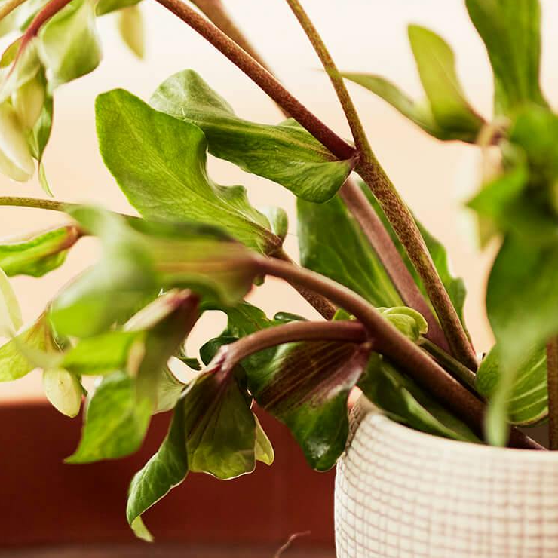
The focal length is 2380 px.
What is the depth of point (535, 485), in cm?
62.6
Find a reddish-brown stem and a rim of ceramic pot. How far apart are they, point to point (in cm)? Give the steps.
Reddish-brown stem: at (397, 347), depth ≈ 64.9 cm
Rim of ceramic pot: at (504, 455), depth ≈ 62.8 cm
Difference across the image ≈ 3.8 cm
Depth difference = 64.9 - 62.8 = 2.1 cm
Total distance = √(difference across the image² + depth difference²) = √(3.8² + 2.1²) = 4.3 cm
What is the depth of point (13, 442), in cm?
83.9
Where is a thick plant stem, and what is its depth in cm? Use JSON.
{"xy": [378, 174], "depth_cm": 68.3}
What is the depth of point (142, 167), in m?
0.685
